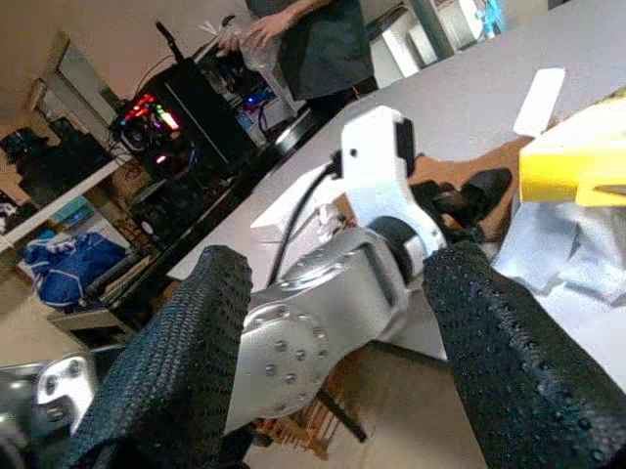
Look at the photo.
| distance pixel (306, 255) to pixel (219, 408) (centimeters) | 17 |
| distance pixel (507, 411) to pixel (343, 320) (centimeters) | 15 |
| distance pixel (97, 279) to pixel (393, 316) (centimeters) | 110 |
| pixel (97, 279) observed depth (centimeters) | 111 |
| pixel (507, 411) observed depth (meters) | 0.06 |
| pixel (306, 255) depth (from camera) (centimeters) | 24 |
